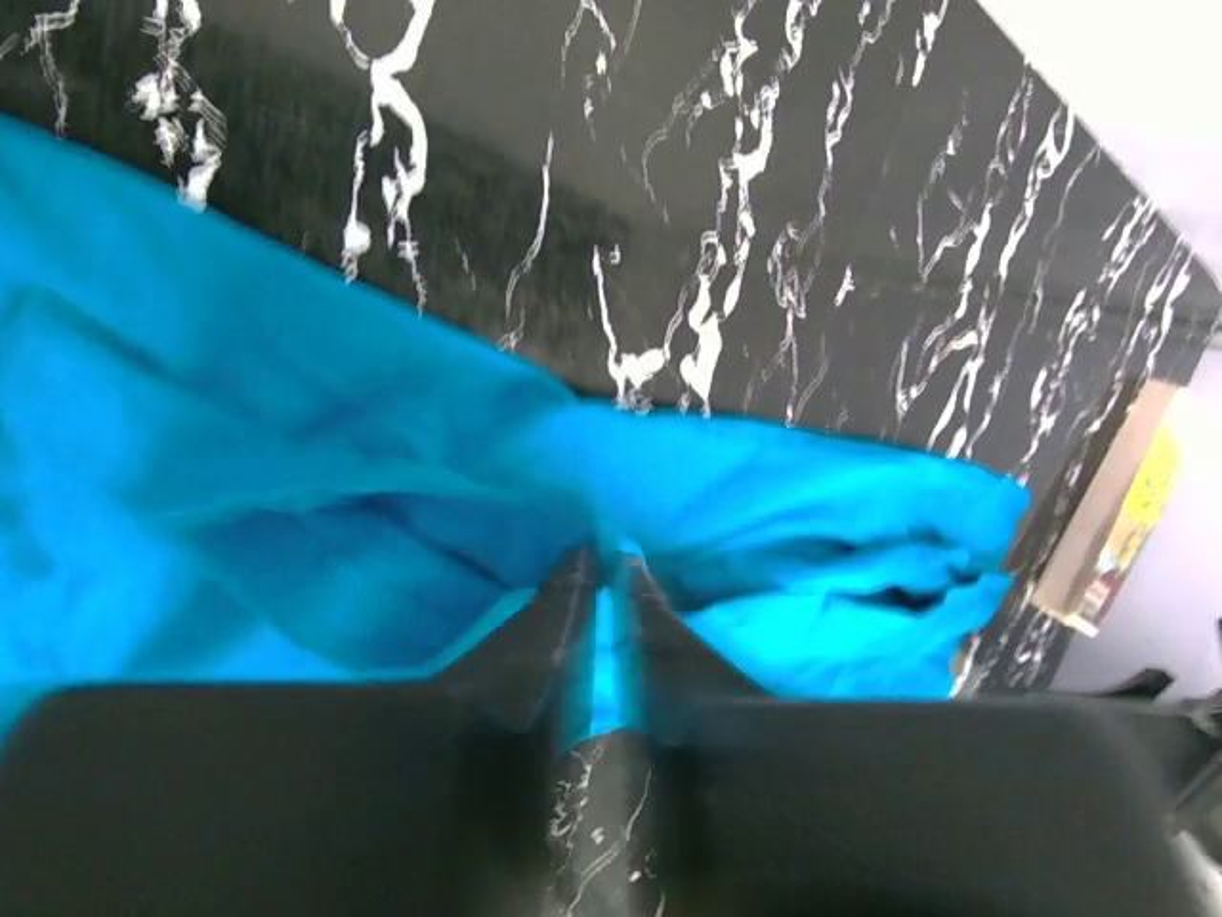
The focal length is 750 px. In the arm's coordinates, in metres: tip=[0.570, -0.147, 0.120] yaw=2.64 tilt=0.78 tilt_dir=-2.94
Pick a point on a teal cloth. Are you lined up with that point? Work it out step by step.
Teal cloth: pixel (273, 476)
Spot straight below the gripper: (410, 428)
Error right in the image ≈ -0.041 m
Error up in the image ≈ -0.005 m
Image right, in the arm's axes = (cos(yaw), sin(yaw)) = (cos(2.64), sin(2.64)) = (-0.877, 0.481)
Image up, in the arm's axes = (-sin(yaw), cos(yaw)) = (-0.481, -0.877)
Move = error right · image right + error up · image up = -0.041 · (-0.877, 0.481) + (-0.005) · (-0.481, -0.877) = (0.038, -0.015) m
Target = tip + move = (0.570, -0.147) + (0.038, -0.015) = (0.608, -0.162) m
Length of the move = √(0.038² + (-0.015)²) = 0.041 m
Lined up (within 0.02 m)? 0.041 ≥ 0.02, so no
